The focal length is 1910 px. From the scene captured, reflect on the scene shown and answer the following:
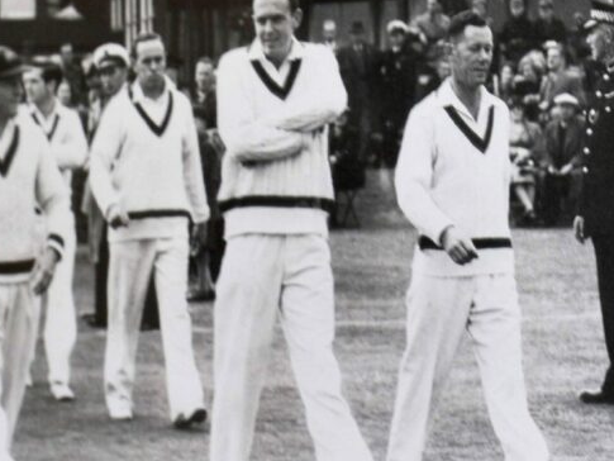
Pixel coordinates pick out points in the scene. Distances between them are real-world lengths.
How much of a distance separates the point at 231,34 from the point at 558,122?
110cm

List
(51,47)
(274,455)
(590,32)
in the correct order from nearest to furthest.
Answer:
1. (590,32)
2. (274,455)
3. (51,47)

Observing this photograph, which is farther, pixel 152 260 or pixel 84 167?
pixel 84 167

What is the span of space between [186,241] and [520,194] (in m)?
1.48

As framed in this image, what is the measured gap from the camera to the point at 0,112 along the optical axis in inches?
239

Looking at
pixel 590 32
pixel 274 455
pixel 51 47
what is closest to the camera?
pixel 590 32

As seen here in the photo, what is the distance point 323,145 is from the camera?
5754 mm

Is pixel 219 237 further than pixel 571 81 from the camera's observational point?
Yes

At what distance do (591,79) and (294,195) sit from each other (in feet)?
3.68

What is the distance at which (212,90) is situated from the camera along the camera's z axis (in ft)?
25.7

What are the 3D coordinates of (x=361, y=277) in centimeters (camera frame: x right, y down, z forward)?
(20, 17, 703)

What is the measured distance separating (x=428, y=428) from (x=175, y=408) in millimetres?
1875

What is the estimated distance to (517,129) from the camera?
20.1 feet

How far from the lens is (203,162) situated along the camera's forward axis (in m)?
9.47

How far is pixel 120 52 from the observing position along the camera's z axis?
7788 mm

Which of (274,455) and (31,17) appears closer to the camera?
(274,455)

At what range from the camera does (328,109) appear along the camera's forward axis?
222 inches

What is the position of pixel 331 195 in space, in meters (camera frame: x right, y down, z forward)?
(0.07, -0.10, 5.72)

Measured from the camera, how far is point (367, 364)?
25.3 feet

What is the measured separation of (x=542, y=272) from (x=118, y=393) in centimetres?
188

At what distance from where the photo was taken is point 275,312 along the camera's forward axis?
226 inches

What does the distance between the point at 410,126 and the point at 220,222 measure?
4566mm

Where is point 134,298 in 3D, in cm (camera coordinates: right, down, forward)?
(-69, 27, 765)
